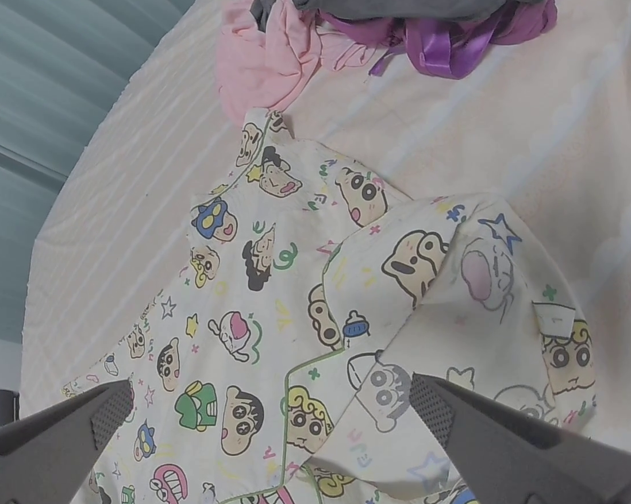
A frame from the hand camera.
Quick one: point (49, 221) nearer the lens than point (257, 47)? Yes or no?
no
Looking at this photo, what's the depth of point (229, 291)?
264 millimetres or so.
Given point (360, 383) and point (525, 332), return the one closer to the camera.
It looks like point (525, 332) is nearer.
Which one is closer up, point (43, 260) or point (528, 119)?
Point (528, 119) is nearer.
